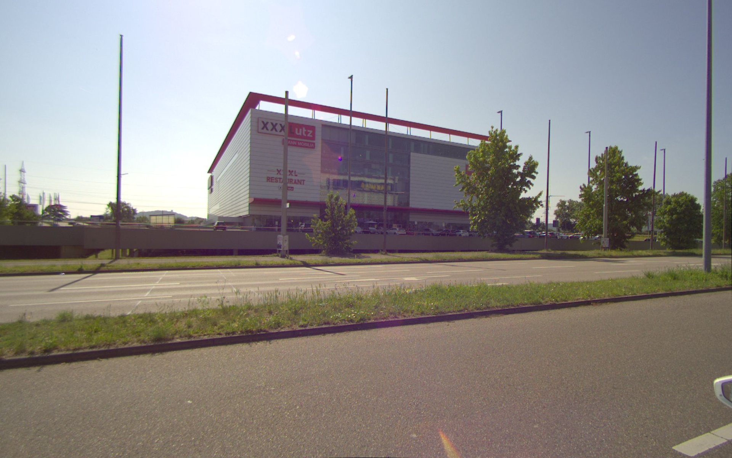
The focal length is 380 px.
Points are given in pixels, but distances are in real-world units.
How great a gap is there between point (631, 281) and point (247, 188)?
251 feet

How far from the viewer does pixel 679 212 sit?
44.4 meters

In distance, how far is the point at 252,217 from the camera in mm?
79439

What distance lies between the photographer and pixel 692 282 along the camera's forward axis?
968 cm

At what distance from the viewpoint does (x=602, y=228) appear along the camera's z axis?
3648cm

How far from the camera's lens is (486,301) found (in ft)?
22.2

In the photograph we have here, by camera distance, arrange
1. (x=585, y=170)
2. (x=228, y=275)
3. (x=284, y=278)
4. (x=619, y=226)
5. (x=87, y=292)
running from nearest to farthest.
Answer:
(x=87, y=292), (x=284, y=278), (x=228, y=275), (x=619, y=226), (x=585, y=170)

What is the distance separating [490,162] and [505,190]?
8.58ft

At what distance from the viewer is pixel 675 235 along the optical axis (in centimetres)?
4545

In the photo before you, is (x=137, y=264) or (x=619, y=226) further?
(x=619, y=226)

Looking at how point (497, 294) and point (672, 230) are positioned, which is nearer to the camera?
point (497, 294)

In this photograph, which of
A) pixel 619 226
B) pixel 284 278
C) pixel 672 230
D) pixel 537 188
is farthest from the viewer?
pixel 672 230

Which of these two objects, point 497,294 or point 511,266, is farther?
point 511,266

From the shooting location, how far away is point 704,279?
32.6ft

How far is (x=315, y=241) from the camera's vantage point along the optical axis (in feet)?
85.2

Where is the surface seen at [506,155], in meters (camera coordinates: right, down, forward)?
(11.27, -5.96, 30.77)

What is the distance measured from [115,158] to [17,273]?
7633mm

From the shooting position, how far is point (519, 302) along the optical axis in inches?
273

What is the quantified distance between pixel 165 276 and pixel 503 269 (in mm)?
12789

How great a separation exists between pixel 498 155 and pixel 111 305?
31.0m

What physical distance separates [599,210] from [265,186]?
2437 inches

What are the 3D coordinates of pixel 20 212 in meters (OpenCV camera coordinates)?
(-45.52, -2.40, 49.06)

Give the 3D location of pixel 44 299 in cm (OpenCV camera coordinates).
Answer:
(-711, 143, 823)
